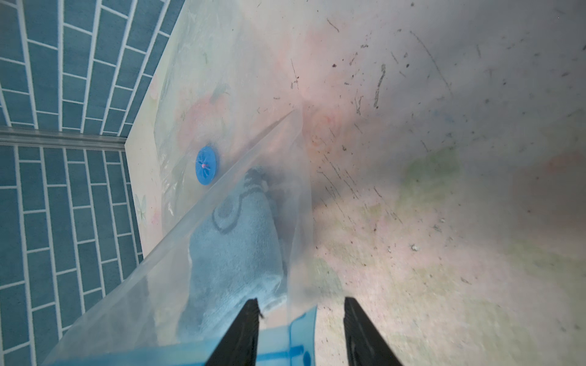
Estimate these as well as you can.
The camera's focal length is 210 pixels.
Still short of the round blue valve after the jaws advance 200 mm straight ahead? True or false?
True
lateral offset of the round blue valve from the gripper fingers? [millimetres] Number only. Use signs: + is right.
-142
